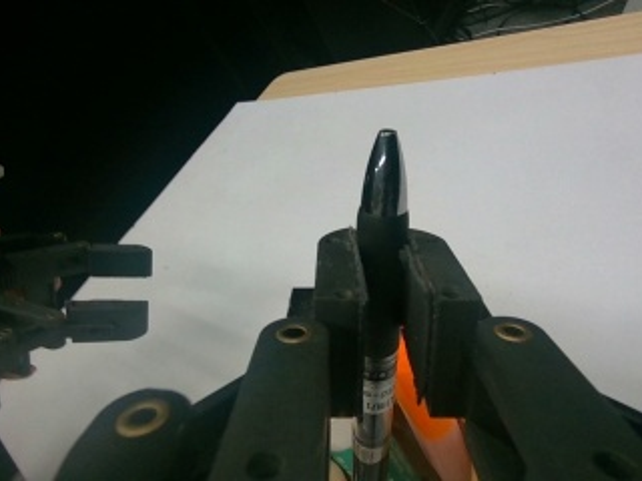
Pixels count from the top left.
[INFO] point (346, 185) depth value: 15.9in
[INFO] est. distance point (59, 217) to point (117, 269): 36.8in
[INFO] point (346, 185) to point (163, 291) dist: 8.4in
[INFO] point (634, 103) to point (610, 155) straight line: 2.0in
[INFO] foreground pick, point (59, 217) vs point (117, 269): point (117, 269)
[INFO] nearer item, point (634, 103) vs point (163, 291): point (634, 103)
